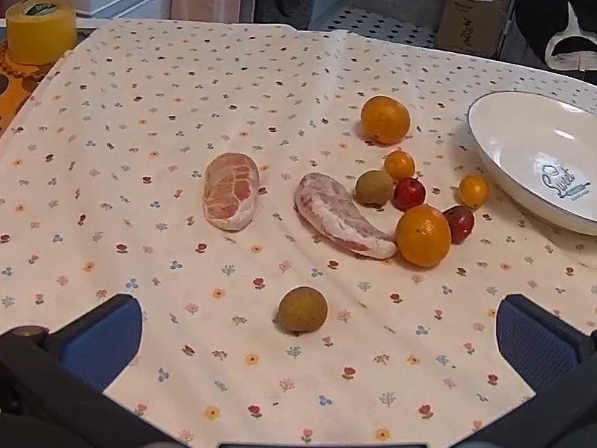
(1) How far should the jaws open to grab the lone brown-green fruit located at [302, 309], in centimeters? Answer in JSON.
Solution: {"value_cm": 3}
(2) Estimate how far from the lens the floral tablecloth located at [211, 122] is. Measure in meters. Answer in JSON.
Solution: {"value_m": 0.46}
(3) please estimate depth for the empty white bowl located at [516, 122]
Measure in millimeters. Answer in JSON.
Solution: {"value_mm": 513}
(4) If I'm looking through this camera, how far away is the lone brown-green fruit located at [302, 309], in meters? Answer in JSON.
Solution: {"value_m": 0.29}
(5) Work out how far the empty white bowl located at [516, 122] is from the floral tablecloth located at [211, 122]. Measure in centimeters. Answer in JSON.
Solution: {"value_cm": 29}
